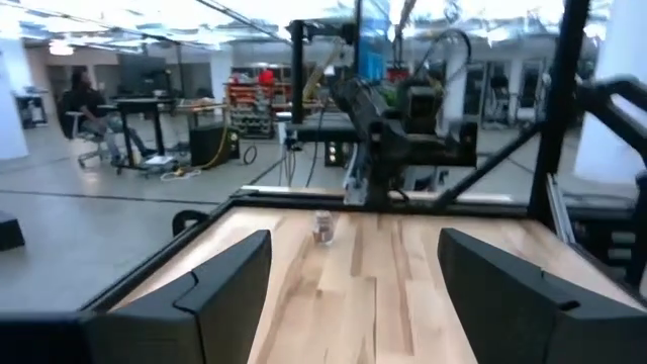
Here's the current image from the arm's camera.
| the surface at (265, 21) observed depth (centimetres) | 495.8 |
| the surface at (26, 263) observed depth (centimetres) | 236.3 |
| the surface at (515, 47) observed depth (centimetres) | 461.3 |
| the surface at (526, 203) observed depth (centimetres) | 79.4 |
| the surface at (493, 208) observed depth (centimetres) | 77.2 |
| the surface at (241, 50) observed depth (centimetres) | 511.1 |
